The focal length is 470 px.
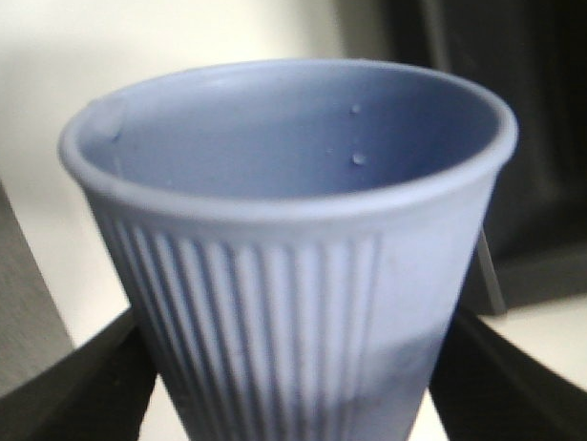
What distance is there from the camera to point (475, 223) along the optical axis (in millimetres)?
70

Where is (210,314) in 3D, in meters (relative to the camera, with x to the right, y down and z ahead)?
(-0.012, 0.013, 0.065)

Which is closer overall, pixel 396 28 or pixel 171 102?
pixel 171 102

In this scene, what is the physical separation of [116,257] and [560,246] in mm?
286

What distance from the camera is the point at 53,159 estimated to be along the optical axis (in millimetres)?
386

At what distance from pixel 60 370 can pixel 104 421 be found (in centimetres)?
1.2

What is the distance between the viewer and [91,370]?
0.08 meters

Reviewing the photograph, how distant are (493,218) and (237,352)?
28.2 cm

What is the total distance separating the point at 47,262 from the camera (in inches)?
16.29

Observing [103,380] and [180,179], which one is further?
[180,179]

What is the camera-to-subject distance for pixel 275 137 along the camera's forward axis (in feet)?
0.37

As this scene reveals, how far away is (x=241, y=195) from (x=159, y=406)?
40.2 centimetres

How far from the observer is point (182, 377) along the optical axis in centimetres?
8.2

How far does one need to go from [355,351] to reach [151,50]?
34.0 cm

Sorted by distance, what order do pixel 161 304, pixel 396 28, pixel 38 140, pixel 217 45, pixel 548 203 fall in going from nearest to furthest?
pixel 161 304 < pixel 396 28 < pixel 548 203 < pixel 217 45 < pixel 38 140

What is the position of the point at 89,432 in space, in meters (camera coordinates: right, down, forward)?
(-0.033, 0.034, 0.077)

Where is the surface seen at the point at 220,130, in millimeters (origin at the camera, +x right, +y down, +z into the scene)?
(-17, -21, 108)

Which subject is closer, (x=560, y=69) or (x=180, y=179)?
(x=180, y=179)

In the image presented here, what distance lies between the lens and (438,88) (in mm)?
93

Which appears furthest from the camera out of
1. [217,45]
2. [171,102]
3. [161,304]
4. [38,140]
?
[38,140]

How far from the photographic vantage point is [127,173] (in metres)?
0.09

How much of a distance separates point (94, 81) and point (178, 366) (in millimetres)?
341

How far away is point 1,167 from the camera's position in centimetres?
39.1
